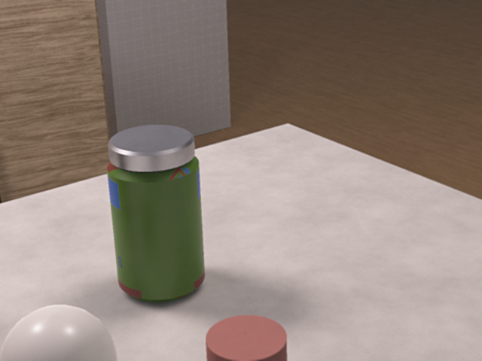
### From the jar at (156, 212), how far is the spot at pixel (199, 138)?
242.8 cm.

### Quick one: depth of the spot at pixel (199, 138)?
299.0 cm.

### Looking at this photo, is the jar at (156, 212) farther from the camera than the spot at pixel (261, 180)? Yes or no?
No.

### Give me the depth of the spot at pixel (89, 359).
45.8 cm.

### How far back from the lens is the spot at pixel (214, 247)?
68.1 cm.

